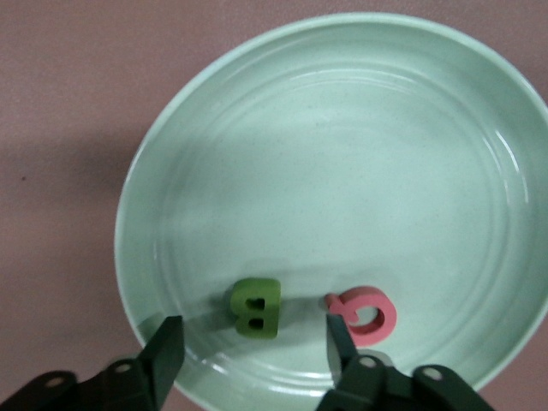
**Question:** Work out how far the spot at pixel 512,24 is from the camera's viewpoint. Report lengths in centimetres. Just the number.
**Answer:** 14.3

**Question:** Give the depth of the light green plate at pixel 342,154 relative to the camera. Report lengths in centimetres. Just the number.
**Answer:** 15.0

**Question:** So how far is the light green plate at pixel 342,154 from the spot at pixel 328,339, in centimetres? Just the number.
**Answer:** 8.3

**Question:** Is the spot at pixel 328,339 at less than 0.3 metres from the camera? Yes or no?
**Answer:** yes

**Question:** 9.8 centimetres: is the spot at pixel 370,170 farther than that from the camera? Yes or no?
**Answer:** yes

